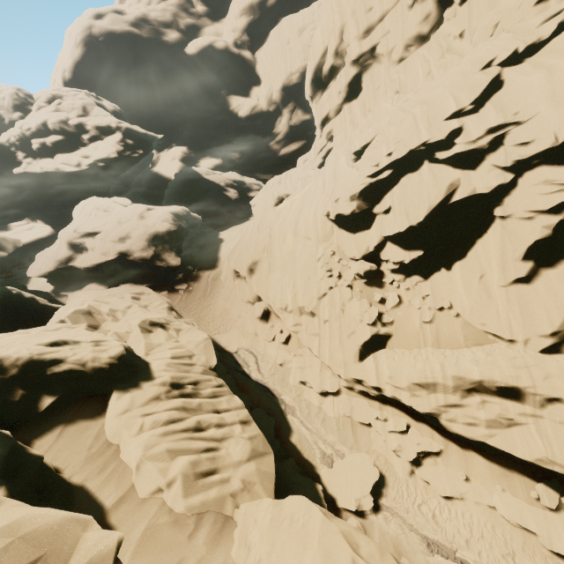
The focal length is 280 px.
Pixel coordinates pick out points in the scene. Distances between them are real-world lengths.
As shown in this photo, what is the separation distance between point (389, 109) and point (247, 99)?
68.9 meters

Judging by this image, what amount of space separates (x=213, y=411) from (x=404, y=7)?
112 ft

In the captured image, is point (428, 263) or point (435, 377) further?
point (428, 263)

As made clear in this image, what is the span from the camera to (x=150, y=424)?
404 inches

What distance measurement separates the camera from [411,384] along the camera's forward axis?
12945 mm

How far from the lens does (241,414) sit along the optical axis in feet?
41.5

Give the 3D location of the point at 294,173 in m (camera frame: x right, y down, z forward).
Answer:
(1.63, -13.85, 35.88)

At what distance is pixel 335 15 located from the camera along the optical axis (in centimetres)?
2978

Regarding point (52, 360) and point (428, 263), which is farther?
point (428, 263)

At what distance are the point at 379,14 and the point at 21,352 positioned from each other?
122 feet

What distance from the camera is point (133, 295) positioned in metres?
19.3

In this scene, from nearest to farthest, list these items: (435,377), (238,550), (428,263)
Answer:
(238,550), (435,377), (428,263)

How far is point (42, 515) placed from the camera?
5562 mm

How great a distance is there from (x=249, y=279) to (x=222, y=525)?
16.5m

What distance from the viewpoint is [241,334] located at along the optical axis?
2184cm

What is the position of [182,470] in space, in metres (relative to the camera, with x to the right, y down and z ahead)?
(-3.23, 6.12, 9.18)

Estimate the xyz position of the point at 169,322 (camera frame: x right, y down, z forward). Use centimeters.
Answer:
(-672, 245, 1686)

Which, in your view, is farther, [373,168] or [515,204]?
[373,168]

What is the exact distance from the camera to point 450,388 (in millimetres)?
12242

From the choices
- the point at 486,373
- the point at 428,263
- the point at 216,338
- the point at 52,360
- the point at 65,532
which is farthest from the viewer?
the point at 216,338

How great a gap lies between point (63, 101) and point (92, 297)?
52132 millimetres

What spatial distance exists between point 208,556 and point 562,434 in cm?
1275

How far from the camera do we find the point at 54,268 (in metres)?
28.7
